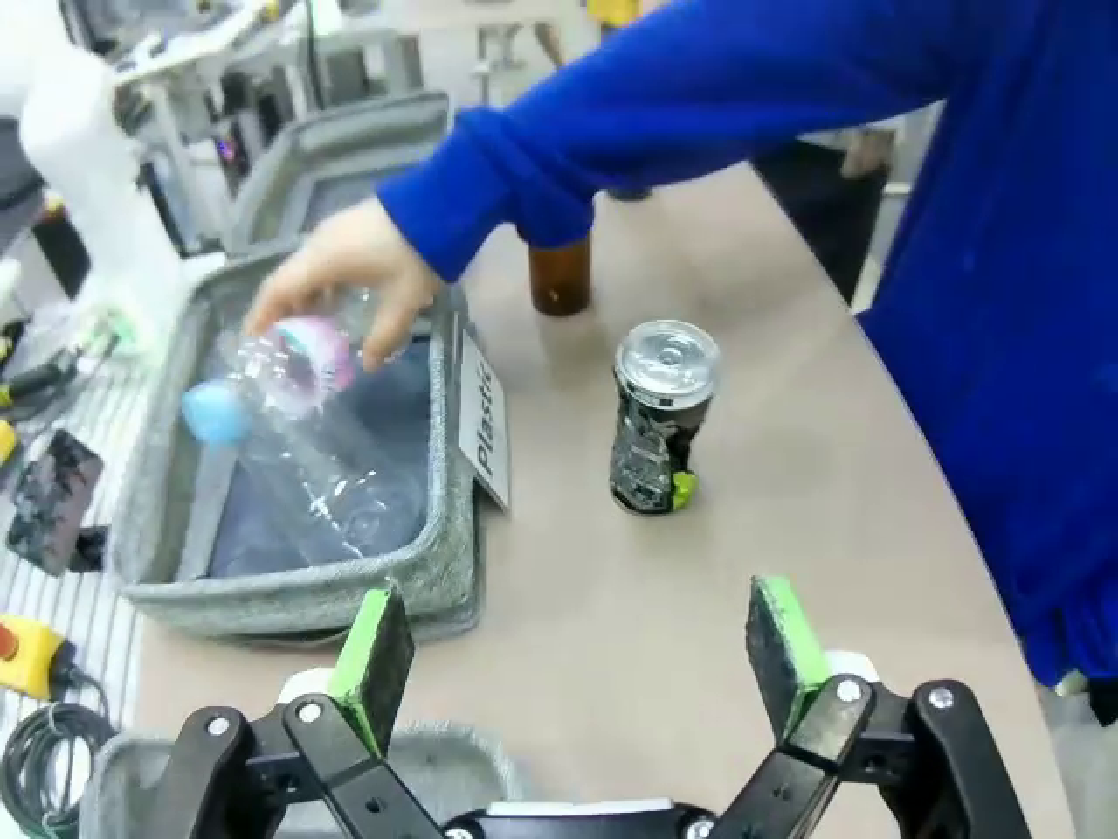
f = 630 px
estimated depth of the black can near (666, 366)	32.0cm
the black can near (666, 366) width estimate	4.7cm
